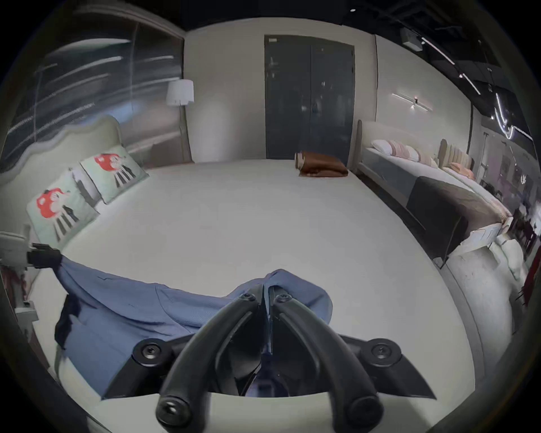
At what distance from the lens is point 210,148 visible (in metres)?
2.473

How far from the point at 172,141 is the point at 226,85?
1.210 m

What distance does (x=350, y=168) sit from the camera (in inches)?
102.29

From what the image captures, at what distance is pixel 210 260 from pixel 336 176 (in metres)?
0.732

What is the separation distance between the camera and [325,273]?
31.6cm

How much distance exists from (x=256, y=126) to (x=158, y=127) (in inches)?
58.65

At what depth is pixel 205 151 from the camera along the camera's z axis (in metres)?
2.499

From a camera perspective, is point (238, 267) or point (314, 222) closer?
point (238, 267)

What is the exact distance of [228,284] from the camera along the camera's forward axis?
295mm

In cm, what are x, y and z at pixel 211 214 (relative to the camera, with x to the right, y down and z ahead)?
(-19.6, -1.1, 50.9)

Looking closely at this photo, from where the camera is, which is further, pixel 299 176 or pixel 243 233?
pixel 299 176

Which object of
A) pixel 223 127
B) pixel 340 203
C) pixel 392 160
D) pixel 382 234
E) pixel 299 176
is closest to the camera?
pixel 382 234

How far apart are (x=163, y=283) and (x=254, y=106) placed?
2619 millimetres

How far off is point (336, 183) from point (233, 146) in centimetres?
223.6

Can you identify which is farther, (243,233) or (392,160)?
(392,160)

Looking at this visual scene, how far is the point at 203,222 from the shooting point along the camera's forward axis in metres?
0.470

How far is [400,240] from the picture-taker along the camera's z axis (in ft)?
1.255

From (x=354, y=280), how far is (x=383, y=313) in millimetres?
99

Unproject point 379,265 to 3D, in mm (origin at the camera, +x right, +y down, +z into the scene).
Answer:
(264, 116, 321)

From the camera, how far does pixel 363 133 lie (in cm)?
205.6

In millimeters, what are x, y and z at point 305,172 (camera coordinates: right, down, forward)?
(178, -233, 797)

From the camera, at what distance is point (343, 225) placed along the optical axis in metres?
0.452

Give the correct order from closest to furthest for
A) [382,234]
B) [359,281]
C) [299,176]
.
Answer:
[359,281]
[382,234]
[299,176]
